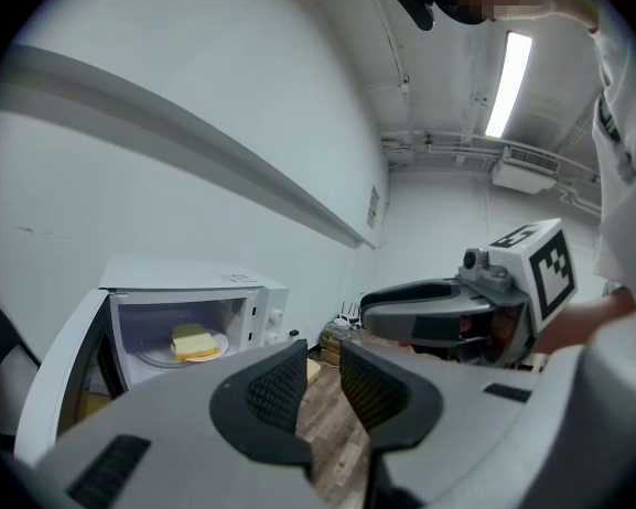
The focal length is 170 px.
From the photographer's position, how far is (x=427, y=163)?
2555 millimetres

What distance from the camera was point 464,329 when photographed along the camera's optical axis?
97 mm

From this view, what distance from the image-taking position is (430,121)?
171.4cm

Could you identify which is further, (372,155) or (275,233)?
(372,155)

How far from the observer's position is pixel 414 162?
8.718 ft

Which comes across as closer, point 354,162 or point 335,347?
point 354,162

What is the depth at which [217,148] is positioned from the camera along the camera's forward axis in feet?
2.13

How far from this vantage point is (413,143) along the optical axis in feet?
6.97

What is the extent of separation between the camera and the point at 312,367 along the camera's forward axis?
0.50m

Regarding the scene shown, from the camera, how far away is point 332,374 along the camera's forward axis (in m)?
1.51

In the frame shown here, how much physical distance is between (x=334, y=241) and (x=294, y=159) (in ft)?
3.47

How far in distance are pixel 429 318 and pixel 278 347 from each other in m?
0.11

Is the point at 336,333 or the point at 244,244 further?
the point at 336,333

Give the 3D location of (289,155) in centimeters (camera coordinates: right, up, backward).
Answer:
(-16.5, 55.5, -85.8)

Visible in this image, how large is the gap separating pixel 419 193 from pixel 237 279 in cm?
327.2

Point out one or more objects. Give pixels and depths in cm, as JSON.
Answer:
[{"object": "food", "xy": [194, 342], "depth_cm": 34.9}]

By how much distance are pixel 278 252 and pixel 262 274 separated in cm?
18.8

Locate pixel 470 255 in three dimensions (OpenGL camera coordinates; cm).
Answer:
(15.7, 0.0, -13.5)
